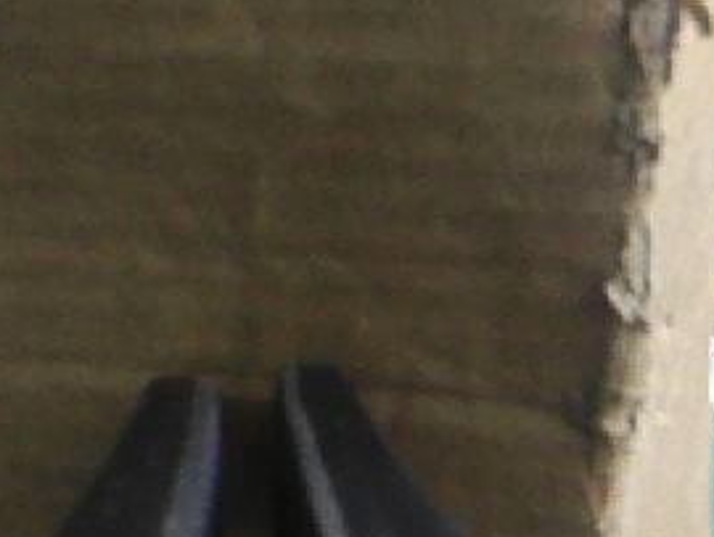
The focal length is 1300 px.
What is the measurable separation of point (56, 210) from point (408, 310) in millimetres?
32

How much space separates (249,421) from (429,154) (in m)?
0.030

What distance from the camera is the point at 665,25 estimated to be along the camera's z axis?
0.107m

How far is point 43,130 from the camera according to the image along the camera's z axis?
113 mm

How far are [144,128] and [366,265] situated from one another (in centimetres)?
2.3

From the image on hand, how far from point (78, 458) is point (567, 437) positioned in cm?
4.5

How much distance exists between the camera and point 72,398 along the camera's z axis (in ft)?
0.398

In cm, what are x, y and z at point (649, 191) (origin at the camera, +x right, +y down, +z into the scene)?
(2.4, -0.7, 11.1)

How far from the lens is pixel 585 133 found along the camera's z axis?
0.358ft

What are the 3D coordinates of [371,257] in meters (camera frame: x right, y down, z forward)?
(0.001, -0.001, 0.114)

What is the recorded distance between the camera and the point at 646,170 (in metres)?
0.110

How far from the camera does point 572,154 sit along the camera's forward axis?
11.0cm

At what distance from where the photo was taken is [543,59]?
0.352 ft

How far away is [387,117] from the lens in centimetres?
11.0

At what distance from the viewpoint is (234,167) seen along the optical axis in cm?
11.3

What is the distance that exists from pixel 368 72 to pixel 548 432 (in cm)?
3.5

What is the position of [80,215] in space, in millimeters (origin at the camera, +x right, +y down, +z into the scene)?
(-25, -5, 115)
